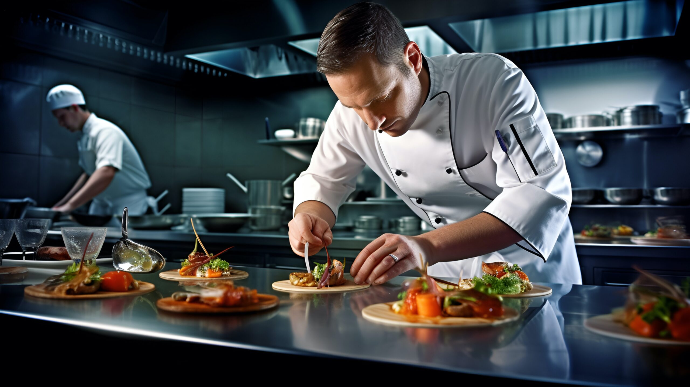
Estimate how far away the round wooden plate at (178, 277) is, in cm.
152.5
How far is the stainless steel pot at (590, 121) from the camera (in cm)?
349.6
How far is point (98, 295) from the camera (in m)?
1.140
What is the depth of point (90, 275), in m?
1.185
